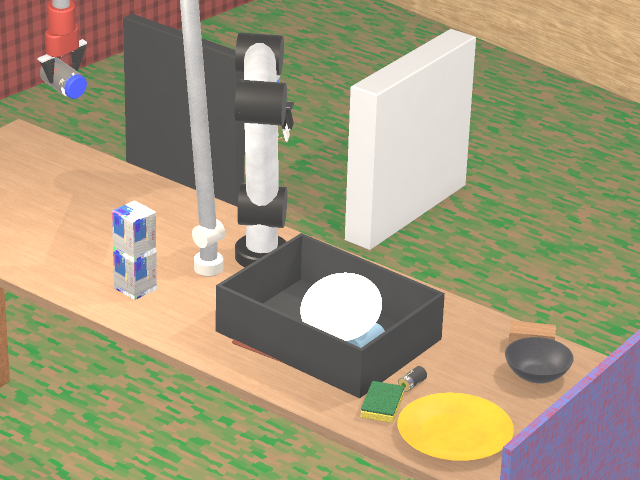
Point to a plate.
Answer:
[342, 305]

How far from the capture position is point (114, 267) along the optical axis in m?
4.70

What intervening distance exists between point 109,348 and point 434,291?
64.54 inches

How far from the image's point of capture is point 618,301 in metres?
6.21

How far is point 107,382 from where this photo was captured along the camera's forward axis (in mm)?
5771

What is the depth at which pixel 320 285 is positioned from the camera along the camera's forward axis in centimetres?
452.9

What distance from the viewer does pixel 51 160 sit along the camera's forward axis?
5.25 metres

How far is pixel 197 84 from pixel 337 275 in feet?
1.72

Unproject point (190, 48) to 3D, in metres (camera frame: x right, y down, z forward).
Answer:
(-0.284, -0.420, 4.544)

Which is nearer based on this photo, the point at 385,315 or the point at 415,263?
the point at 385,315

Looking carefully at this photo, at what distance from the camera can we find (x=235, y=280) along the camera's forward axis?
179.80 inches

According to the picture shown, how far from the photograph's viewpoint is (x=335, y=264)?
15.392 ft

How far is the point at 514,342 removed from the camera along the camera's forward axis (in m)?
4.50

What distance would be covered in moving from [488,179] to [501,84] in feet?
2.36

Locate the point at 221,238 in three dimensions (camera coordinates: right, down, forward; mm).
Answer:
(-226, -3, 4767)

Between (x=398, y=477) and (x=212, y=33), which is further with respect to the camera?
(x=212, y=33)

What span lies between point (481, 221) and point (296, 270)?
193.9 centimetres

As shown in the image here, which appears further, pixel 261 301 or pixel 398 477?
pixel 398 477
